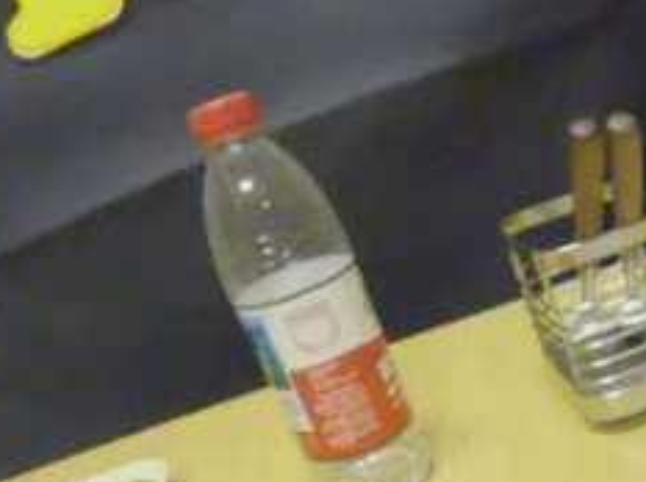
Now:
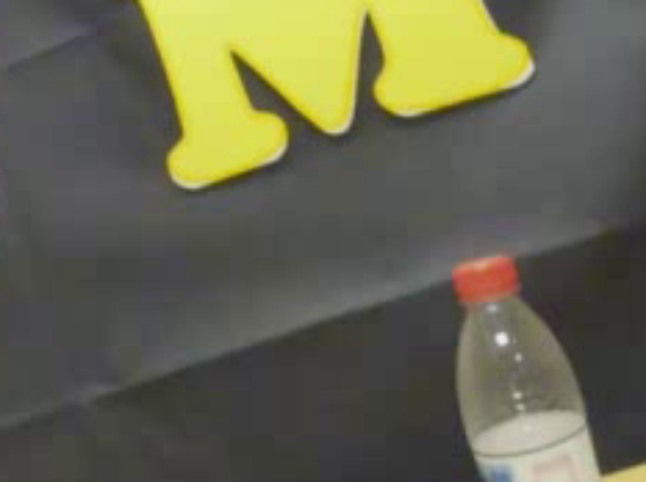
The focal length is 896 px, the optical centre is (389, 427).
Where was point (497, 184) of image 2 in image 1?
[346, 21]
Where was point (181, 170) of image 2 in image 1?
[20, 42]
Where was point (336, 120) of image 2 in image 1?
out of view
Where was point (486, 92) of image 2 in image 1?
out of view
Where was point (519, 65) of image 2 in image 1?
out of view
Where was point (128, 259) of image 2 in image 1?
out of view
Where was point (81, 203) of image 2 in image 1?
out of view
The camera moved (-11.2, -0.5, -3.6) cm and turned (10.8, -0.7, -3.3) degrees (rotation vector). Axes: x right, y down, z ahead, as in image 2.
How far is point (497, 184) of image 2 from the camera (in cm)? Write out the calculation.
In image 1: (346, 21)
Lens distortion: too large to triangulate
Depth by eye ≈ 80.6 cm
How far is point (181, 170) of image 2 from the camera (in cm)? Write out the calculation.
In image 1: (20, 42)
Lens distortion: too large to triangulate
Depth by eye ≈ 80.2 cm
